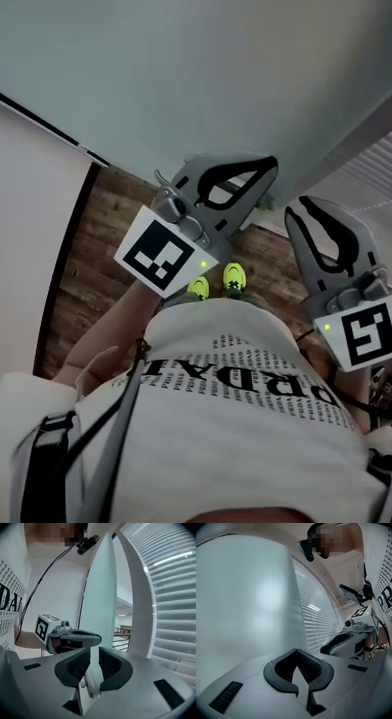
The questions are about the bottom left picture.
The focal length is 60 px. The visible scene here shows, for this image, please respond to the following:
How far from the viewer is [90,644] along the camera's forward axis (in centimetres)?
14.3

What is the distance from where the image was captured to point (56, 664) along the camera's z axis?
0.145ft

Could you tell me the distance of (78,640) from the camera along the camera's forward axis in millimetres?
138

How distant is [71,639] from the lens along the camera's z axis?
5.33 inches

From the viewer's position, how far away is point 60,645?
0.14 meters

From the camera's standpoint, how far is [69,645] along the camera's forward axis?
13.8cm

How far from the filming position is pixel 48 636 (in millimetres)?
124
